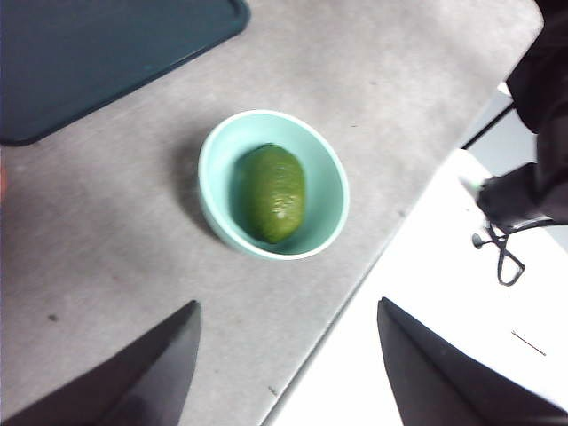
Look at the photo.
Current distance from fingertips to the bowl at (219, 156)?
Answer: About 23.4 centimetres
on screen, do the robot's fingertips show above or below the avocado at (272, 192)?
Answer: Below
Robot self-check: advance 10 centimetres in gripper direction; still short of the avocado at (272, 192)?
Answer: Yes
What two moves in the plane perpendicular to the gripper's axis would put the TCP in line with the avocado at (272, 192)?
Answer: 1.5 centimetres left, 2.2 centimetres down
